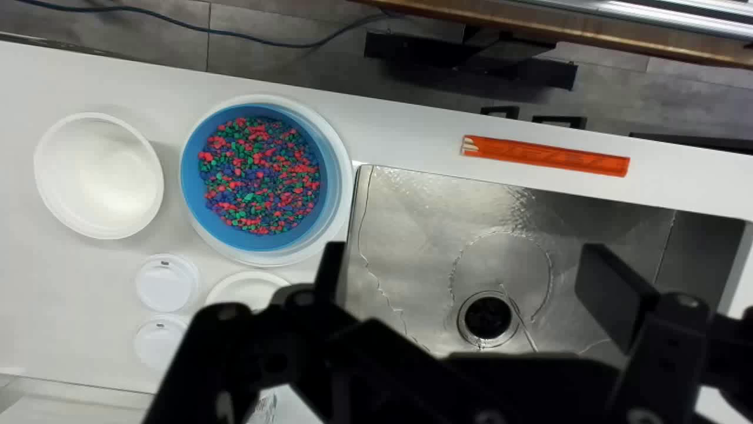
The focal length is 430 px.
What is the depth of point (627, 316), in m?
0.129
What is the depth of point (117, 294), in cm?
62.8
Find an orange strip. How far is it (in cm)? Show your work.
Location: (547, 157)
Endpoints: (462, 144), (628, 168)
Span in pixels = √((628 - 462)² + (168 - 144)²) = 168 px
True span ≈ 22.6 cm
Depth = focal length × true span / span in pixels = 430 × 22.6 / 168 = 57.8 cm
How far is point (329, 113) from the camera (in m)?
0.570
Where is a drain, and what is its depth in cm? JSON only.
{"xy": [487, 318], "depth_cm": 81.0}
